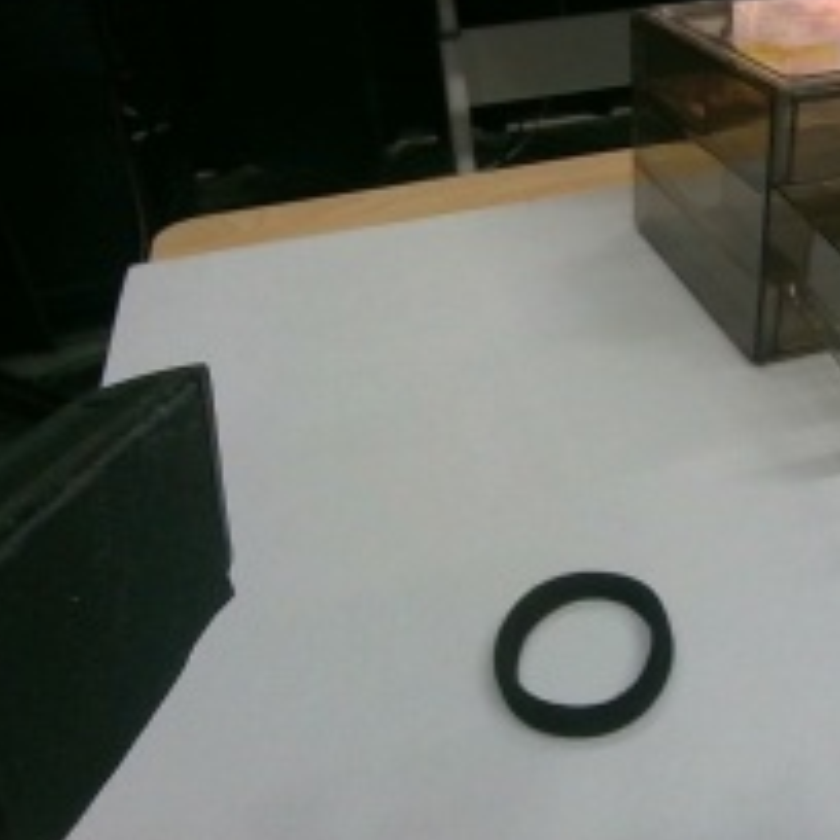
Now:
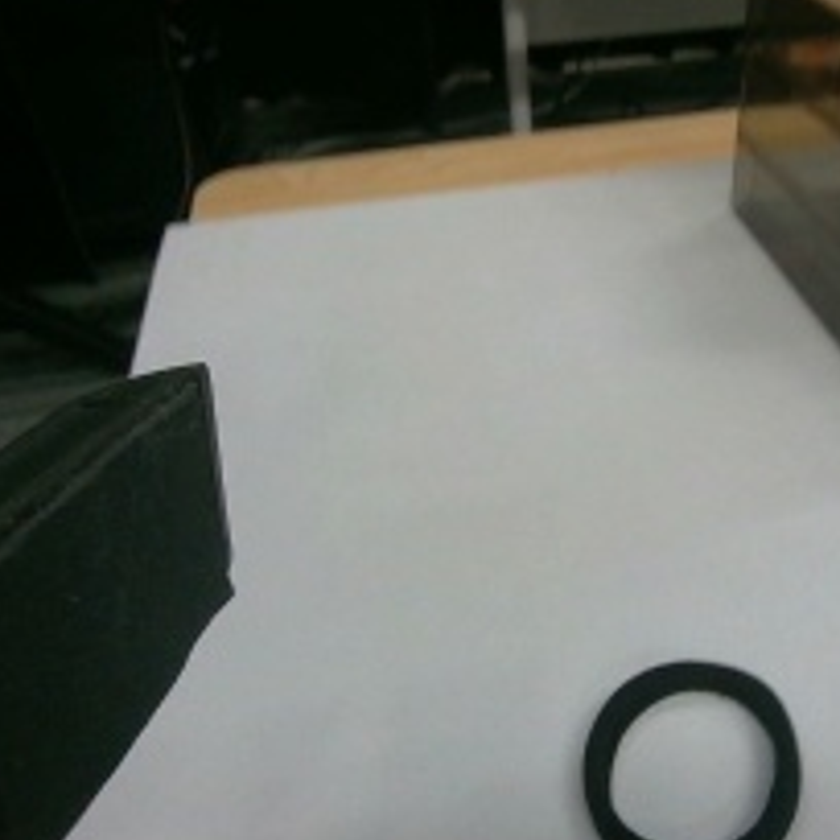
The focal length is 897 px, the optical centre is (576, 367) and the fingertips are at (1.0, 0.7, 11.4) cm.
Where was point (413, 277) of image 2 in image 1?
[354, 295]
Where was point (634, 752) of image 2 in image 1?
[539, 642]
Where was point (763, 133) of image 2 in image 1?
[656, 159]
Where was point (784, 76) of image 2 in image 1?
[667, 106]
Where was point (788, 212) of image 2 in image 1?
[680, 225]
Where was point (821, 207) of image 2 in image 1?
[706, 219]
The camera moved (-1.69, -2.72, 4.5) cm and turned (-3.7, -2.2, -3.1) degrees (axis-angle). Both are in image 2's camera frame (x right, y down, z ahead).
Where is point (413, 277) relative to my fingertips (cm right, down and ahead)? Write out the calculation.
Match in image 1: (354, 295)
Lens distortion: small
Corrected for the turn = (354, 295) rotated by (3.7, 2.2, 3.1) degrees = (394, 226)
Parallax in y = 226 - 277 = -51 px
Pixels from centre = 226 - 367 = -141 px
Depth = (focal length * move down - pixels from centre * move ahead) / parallax = (897 * (-2.72) - (-141) * 4.5) / (-51) = (-2439.84 - (-634.5)) / (-51) = -1805.34 / (-51) = 35.4 cm
Right of the camera = (x - centre x) * depth / focal length = (413 - 576) * 35.4 / 897 = -6.4 cm
Down from the camera = (y - centre y) * depth / focal length = (277 - 367) * 35.4 / 897 = -3.6 cm
Offset = (right, down, depth) - fingertips = (-6.4, -3.6, 35.4) - (1.0, 0.7, 11.4) = (-7.4, -4.3, 24.0) cm
Between the fingers? no
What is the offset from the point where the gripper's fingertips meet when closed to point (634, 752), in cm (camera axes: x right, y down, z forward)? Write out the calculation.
Match in image 1: (539, 642)
Lens distortion: small
Corrected for the turn = (539, 642) rotated by (3.7, 2.2, 3.1) degrees = (561, 578)
Parallax in y = 578 - 752 = -174 px
Pixels from centre = 578 - 367 = 211 px
Depth = (focal length * move down - pixels from centre * move ahead) / parallax = (897 * (-2.72) - 211 * 4.5) / (-174) = (-2439.84 - 949.5) / (-174) = -3389.34 / (-174) = 19.5 cm
Right of the camera = (x - centre x) * depth / focal length = (634 - 576) * 19.5 / 897 = 1.3 cm
Down from the camera = (y - centre y) * depth / focal length = (752 - 367) * 19.5 / 897 = 8.4 cm
Offset = (right, down, depth) - fingertips = (1.3, 8.4, 19.5) - (1.0, 0.7, 11.4) = (0.3, 7.7, 8.1) cm
Between the fingers? no
